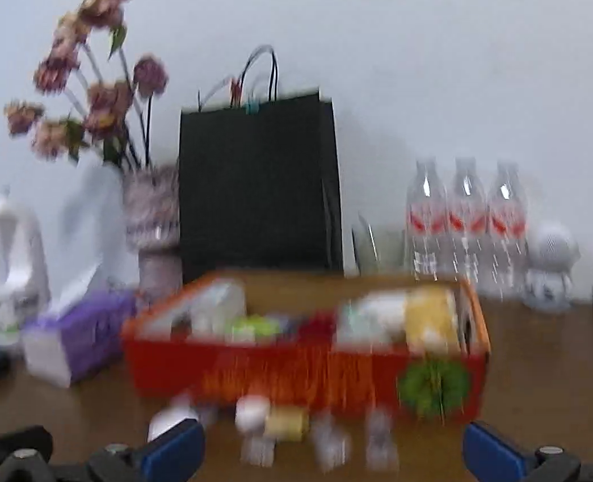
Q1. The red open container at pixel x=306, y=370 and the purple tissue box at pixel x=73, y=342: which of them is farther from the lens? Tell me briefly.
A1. The purple tissue box is farther.

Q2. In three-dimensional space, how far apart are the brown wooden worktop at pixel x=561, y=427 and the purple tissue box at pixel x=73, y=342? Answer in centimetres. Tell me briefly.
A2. Around 49.1 centimetres.

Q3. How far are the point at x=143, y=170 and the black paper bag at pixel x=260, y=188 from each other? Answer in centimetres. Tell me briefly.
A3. I'd say 22.4 centimetres.

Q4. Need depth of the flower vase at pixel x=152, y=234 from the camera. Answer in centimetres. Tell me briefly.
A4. Close to 70.9 centimetres.

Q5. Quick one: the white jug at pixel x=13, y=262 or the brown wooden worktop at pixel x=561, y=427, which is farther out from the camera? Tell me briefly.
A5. The white jug is more distant.

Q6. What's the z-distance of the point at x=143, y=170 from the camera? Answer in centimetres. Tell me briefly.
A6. Estimated at 69.4 centimetres.

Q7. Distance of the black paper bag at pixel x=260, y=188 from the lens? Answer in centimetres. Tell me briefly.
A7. That's 63.4 centimetres.

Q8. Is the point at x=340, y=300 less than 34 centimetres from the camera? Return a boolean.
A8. false

